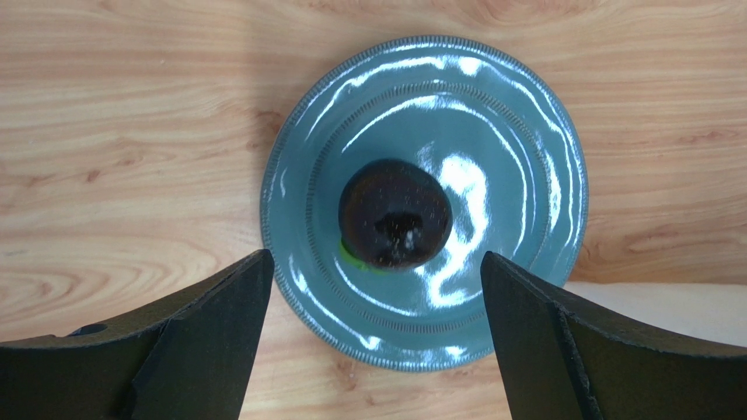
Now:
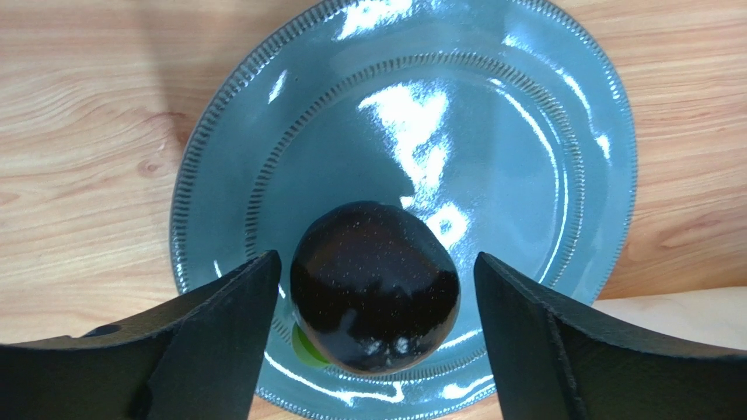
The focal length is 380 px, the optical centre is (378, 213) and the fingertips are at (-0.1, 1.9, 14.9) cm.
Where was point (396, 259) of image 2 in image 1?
[407, 193]
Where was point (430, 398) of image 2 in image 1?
[432, 352]
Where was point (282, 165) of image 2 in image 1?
[336, 145]
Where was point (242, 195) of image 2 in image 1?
[310, 162]
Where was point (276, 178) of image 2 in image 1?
[332, 152]
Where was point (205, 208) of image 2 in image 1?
[285, 168]
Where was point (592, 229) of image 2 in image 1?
[557, 217]
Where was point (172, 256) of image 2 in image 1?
[260, 202]
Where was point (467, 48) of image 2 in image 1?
[458, 81]
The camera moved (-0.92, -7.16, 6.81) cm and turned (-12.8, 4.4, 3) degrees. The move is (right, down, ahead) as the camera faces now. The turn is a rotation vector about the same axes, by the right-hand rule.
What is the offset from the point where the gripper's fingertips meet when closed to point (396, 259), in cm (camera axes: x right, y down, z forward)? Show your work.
In image 1: (407, 193)
Lens distortion: small
With the camera's turn undone = (407, 193) rotated by (12.8, -4.4, -3) degrees = (375, 105)
Shift in y = 105 − 259 = -154 px
Pixels from centre = 105 − 213 = -108 px
Depth = (focal length × move down − pixels from centre × move ahead) / shift = (380 × (-7.16) − (-108) × 6.81) / (-154) = (-2720.8 − (-735.48)) / (-154) = -1985.32 / (-154) = 12.9 cm
Right of the camera = (x − centre x) × depth / focal length = (396 − 378) × 12.9 / 380 = 0.6 cm
Down from the camera = (y − centre y) × depth / focal length = (259 − 213) × 12.9 / 380 = 1.6 cm
Offset = (right, down, depth) − fingertips = (0.6, 1.6, 12.9) − (-0.1, 1.9, 14.9) = (0.7, -0.3, -2.0) cm
Between the fingers? maybe
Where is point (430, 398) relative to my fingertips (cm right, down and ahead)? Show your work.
In image 1: (432, 352)
Lens distortion: small
With the camera's turn undone = (432, 352) rotated by (12.8, -4.4, -3) degrees = (405, 259)
Shift in y = 259 − 398 = -139 px
Pixels from centre = 259 − 213 = 46 px
Depth = (focal length × move down − pixels from centre × move ahead) / shift = (380 × (-7.16) − 46 × 6.81) / (-139) = (-2720.8 − 313.26) / (-139) = -3034.06 / (-139) = 21.8 cm
Right of the camera = (x − centre x) × depth / focal length = (430 − 378) × 21.8 / 380 = 3.0 cm
Down from the camera = (y − centre y) × depth / focal length = (398 − 213) × 21.8 / 380 = 10.6 cm
Offset = (right, down, depth) − fingertips = (3.0, 10.6, 21.8) − (-0.1, 1.9, 14.9) = (3.1, 8.7, 6.9) cm
Between the fingers? no
